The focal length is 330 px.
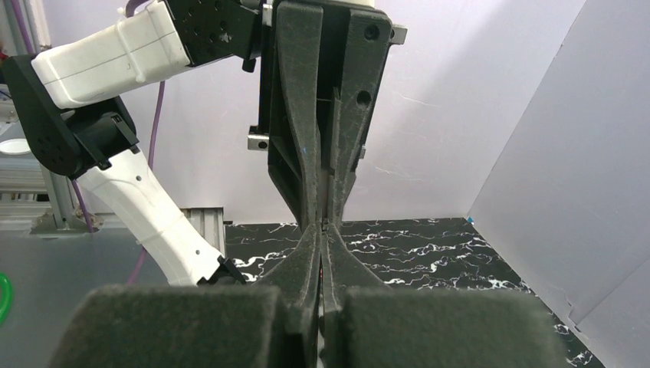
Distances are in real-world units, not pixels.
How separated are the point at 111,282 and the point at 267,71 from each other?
558mm

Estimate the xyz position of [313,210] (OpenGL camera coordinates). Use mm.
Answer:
(-5, -10, -152)

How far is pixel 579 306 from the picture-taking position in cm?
72.2

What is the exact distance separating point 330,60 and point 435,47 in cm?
61.3

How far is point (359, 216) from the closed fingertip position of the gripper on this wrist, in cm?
75.1

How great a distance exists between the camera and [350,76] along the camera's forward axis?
16.9 cm

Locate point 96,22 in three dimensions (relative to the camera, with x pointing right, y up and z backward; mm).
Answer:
(-364, 261, -521)

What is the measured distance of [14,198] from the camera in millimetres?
682

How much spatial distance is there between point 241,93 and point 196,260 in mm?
351

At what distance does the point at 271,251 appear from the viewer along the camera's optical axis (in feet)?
2.359

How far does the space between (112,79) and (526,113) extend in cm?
89.6

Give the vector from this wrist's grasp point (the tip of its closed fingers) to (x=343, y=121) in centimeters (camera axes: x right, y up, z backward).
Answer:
(1.1, 5.2, -1.9)

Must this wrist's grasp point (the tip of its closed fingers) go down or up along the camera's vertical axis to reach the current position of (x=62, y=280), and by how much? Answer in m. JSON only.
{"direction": "down", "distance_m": 0.139}

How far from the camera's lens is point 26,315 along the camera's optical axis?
1.627 feet

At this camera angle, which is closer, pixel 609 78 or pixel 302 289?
pixel 302 289

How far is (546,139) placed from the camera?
797 mm

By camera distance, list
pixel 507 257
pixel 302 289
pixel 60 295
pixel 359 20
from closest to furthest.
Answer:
pixel 302 289, pixel 359 20, pixel 60 295, pixel 507 257

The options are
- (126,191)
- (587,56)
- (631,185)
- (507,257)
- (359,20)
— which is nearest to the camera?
(359,20)

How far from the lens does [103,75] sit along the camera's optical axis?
313 millimetres

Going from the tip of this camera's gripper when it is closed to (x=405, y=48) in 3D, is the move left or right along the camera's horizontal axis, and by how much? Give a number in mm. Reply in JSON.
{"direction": "right", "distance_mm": 166}

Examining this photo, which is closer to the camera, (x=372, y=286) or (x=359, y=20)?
(x=372, y=286)

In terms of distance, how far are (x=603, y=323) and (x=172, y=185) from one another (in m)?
0.954

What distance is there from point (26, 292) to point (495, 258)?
98.6cm

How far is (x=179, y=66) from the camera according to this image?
28.5 centimetres

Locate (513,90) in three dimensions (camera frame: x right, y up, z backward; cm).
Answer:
(46.2, 24.0, -81.1)

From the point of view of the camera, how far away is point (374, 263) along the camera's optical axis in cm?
75.7

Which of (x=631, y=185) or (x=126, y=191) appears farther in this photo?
(x=631, y=185)
